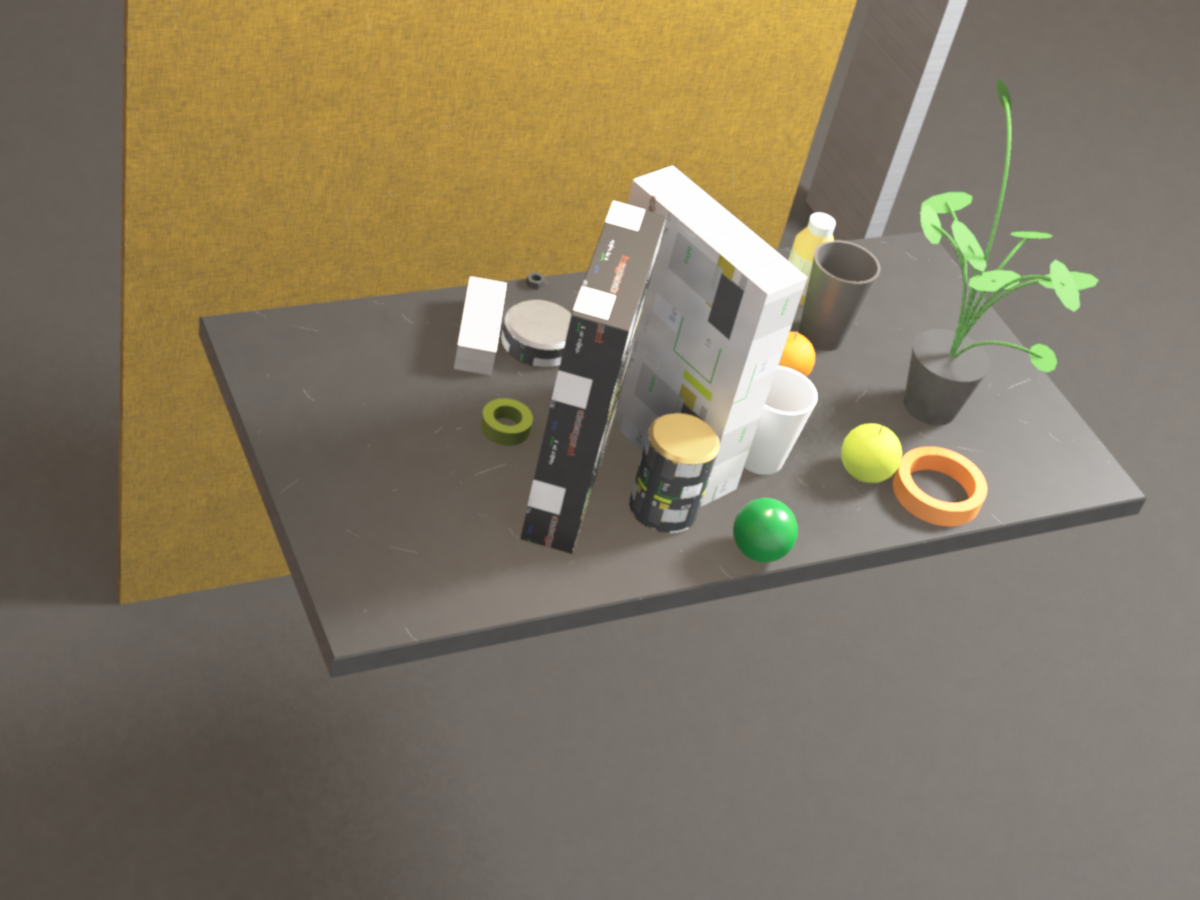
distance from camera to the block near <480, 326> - 2.05 m.
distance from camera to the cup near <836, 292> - 2.12 m.
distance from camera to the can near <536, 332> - 2.06 m.
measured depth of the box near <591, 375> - 1.71 m.
